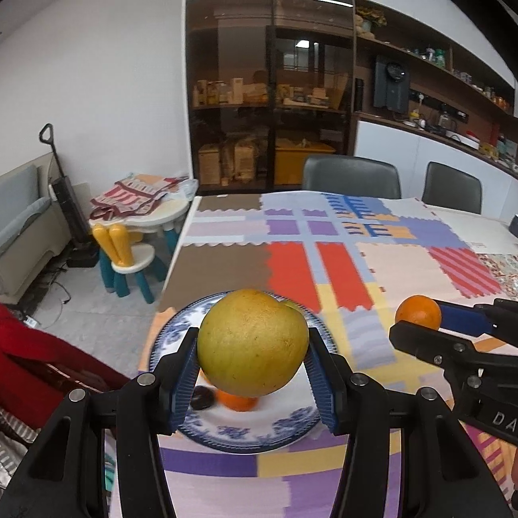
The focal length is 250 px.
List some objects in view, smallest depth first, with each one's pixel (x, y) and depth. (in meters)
1. blue and white plate: [280, 418]; 0.210 m
2. dark gray chair: [346, 175]; 0.693 m
3. yellow rabbit-ear chair: [122, 253]; 1.118 m
4. black vacuum cleaner: [84, 253]; 1.550 m

